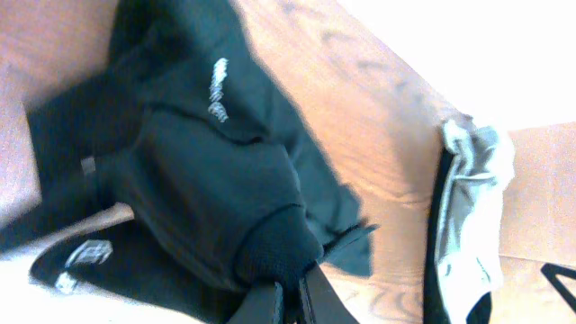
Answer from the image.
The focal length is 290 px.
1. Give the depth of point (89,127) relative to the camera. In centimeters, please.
The camera is 26.8 centimeters from point (89,127).
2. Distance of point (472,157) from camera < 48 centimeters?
nope
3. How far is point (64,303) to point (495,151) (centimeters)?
Best guess: 89.5 centimeters.
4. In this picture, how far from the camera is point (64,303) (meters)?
It's 0.271 meters away.
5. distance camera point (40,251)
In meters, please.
Looks like 0.255 meters.
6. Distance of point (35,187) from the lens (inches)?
Looks like 10.4 inches.
